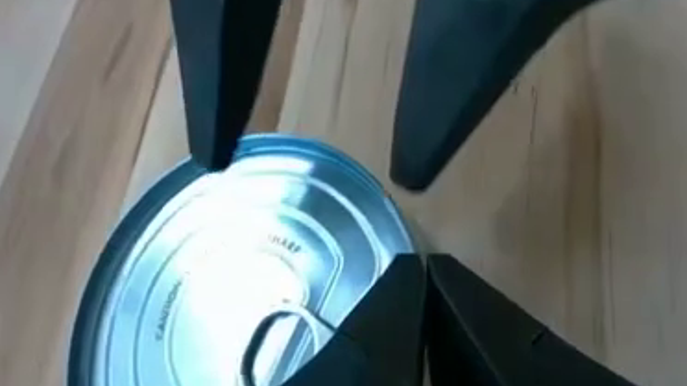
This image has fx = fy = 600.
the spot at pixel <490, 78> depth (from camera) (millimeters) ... 141
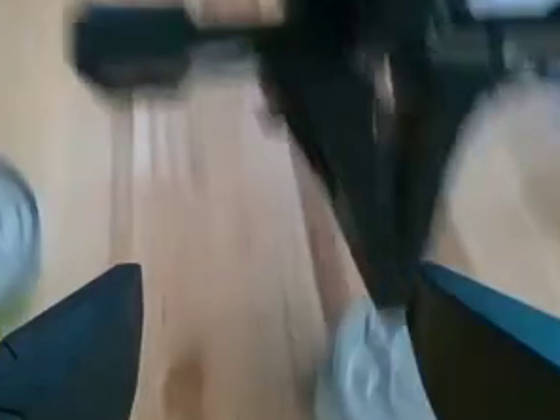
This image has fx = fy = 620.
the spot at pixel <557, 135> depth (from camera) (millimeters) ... 423
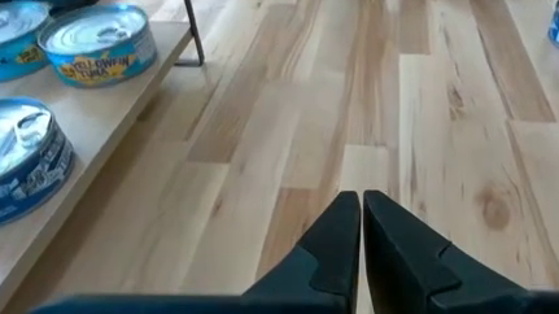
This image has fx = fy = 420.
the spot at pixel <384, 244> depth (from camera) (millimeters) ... 79
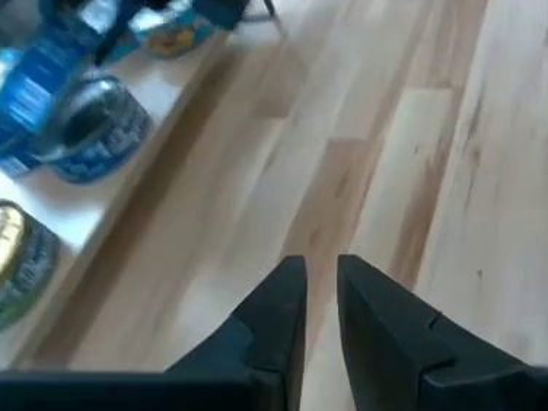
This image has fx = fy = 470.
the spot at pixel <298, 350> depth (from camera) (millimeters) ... 68
